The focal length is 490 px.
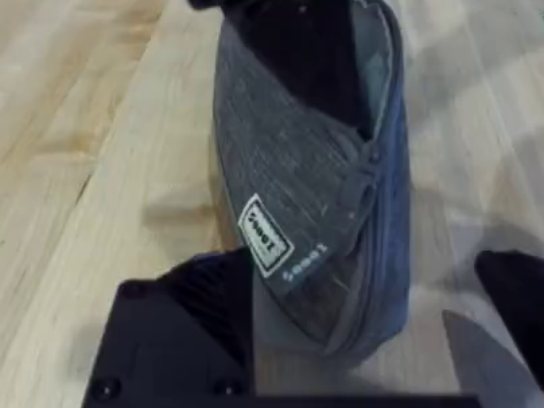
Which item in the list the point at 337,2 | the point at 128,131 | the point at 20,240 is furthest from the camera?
the point at 128,131

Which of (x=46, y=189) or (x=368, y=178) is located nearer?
(x=368, y=178)

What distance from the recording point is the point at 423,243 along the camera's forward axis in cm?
28.2

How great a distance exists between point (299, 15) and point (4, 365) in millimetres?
212

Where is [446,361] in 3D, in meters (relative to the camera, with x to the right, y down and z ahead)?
(0.083, 0.075, 0.233)

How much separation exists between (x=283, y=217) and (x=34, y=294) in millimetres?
147

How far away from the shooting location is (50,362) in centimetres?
23.3

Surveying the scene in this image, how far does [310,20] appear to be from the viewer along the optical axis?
0.467ft

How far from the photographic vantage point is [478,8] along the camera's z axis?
0.47m

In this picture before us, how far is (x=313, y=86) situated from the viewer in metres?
0.15

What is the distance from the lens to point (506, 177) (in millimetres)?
317

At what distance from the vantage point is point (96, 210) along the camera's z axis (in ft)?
0.99

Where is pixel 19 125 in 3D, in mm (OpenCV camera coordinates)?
(-187, -58, 359)

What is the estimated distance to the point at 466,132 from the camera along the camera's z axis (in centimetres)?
34.8

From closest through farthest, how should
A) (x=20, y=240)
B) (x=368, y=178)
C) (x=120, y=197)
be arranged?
(x=368, y=178)
(x=20, y=240)
(x=120, y=197)

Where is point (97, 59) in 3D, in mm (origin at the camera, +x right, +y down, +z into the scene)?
(-149, -123, 419)

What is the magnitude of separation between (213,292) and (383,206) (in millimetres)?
75

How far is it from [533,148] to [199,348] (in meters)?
0.29

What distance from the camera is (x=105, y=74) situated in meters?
0.40

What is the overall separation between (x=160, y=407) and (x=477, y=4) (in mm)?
482

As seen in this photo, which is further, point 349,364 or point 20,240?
point 20,240

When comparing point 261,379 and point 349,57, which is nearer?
point 349,57

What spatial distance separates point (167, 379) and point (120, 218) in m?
0.19
